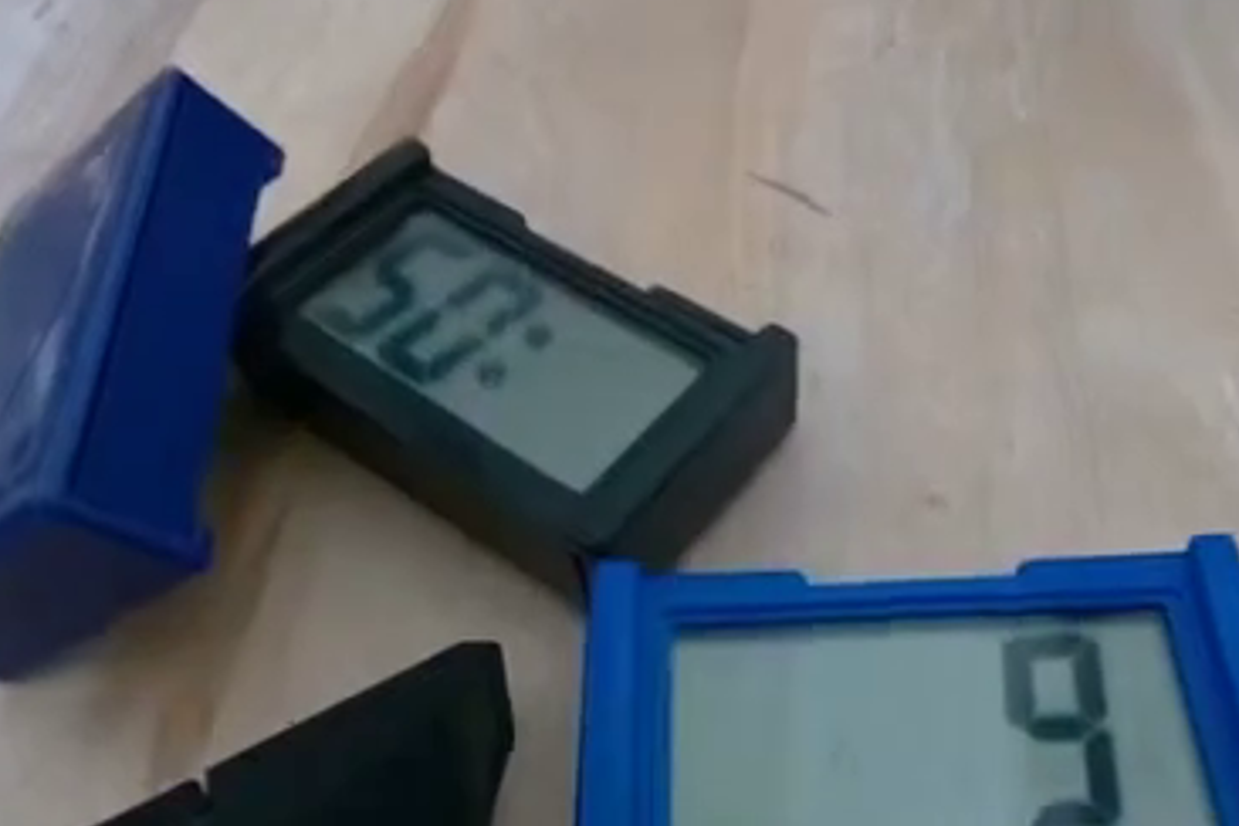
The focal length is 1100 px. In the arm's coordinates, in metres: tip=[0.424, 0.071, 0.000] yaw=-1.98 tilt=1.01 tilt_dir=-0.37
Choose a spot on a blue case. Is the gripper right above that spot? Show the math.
Blue case: pixel (45, 377)
Spot straight below the gripper: (864, 679)
Error right in the image ≈ -0.077 m
Error up in the image ≈ 0.019 m
Image right, in the arm's axes = (cos(yaw), sin(yaw)) = (cos(-1.98), sin(-1.98)) = (-0.398, -0.917)
Image up, in the arm's axes = (-sin(yaw), cos(yaw)) = (0.917, -0.398)
Move = error right × image right + error up × image up = -0.077 × (-0.398, -0.917) + 0.019 × (0.917, -0.398) = (0.048, 0.063) m
New position = tip + move = (0.424, 0.071) + (0.048, 0.063) = (0.472, 0.134) m
Distance to move = √(0.048² + 0.063²) = 0.079 m
Lined up (within 0.02 m)? 0.079 ≥ 0.02, so no
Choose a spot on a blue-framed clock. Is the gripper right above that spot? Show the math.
Blue-framed clock: pixel (942, 743)
Spot straight below the gripper: (864, 679)
Error right in the image ≈ 0.006 m
Error up in the image ≈ -0.009 m
Image right, in the arm's axes = (cos(yaw), sin(yaw)) = (cos(-1.98), sin(-1.98)) = (-0.398, -0.917)
Image up, in the arm's axes = (-sin(yaw), cos(yaw)) = (0.917, -0.398)
Move = error right × image right + error up × image up = 0.006 × (-0.398, -0.917) + (-0.009) × (0.917, -0.398) = (-0.011, -0.002) m
New position = tip + move = (0.424, 0.071) + (-0.011, -0.002) = (0.413, 0.069) m
Distance to move = √((-0.011)² + (-0.002)²) = 0.011 m
Lined up (within 0.02 m)? 0.011 < 0.02, so yes
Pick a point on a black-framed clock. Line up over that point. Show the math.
Black-framed clock: pixel (519, 367)
Spot straight below the gripper: (864, 679)
Error right in the image ≈ -0.037 m
Error up in the image ≈ 0.035 m
Image right, in the arm's axes = (cos(yaw), sin(yaw)) = (cos(-1.98), sin(-1.98)) = (-0.398, -0.917)
Image up, in the arm's axes = (-sin(yaw), cos(yaw)) = (0.917, -0.398)
Move = error right × image right + error up × image up = -0.037 × (-0.398, -0.917) + 0.035 × (0.917, -0.398) = (0.047, 0.020) m
New position = tip + move = (0.424, 0.071) + (0.047, 0.020) = (0.471, 0.091) m
Distance to move = √(0.047² + 0.020²) = 0.051 m
Lined up before moving (within 0.02 m)? 0.051 ≥ 0.02, so no
